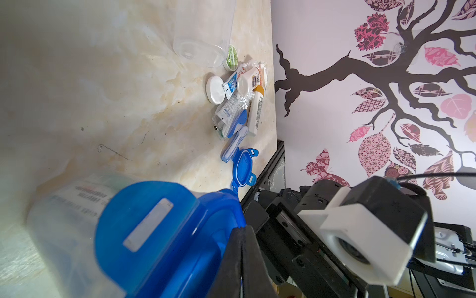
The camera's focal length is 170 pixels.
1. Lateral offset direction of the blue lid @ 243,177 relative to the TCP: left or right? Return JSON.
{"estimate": "right"}
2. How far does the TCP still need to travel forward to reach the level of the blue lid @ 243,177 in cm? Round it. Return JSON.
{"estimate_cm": 28}
